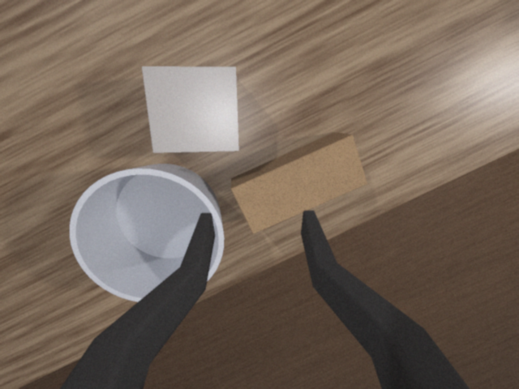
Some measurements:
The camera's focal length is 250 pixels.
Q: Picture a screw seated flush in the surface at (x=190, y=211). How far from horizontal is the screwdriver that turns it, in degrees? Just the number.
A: 90
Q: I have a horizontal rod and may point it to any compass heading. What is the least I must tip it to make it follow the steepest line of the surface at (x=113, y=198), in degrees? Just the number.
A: 84
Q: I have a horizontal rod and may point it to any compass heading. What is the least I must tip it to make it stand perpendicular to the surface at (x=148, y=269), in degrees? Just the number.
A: 6
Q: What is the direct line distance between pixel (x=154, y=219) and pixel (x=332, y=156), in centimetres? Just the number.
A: 19.9
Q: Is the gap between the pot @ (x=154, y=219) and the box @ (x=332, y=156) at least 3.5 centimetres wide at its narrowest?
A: nope
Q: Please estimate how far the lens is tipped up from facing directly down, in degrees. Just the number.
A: 18
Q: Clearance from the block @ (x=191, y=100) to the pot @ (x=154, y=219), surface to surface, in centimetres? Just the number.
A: 1.2
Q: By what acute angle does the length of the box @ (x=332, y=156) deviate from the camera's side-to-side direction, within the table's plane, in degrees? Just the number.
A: 23
